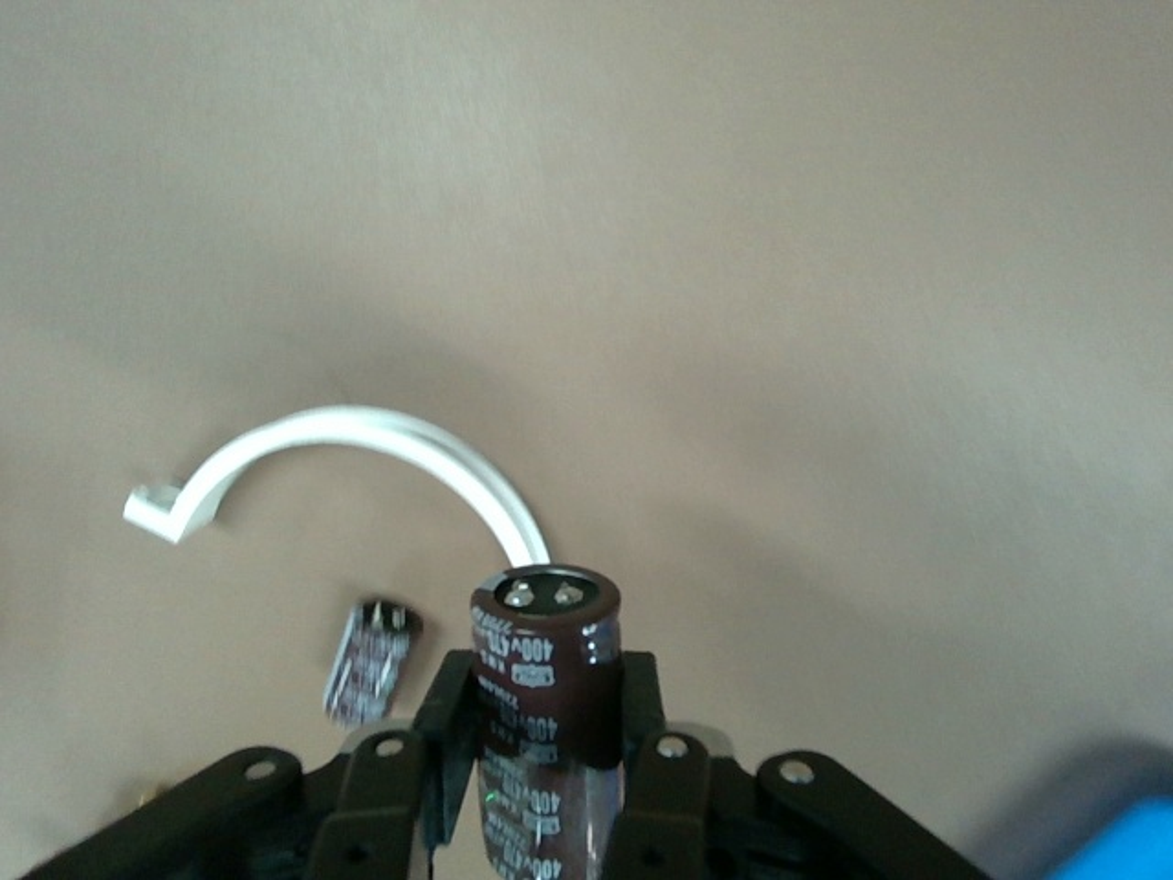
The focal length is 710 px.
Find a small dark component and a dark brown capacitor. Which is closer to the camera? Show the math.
Small dark component: at (372, 657), depth ≈ 28.5 cm
Dark brown capacitor: at (545, 670), depth ≈ 13.5 cm
Comparison: 13.5 < 28.5
Answer: dark brown capacitor
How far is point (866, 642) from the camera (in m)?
0.289
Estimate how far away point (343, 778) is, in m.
0.115
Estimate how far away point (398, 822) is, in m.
0.091
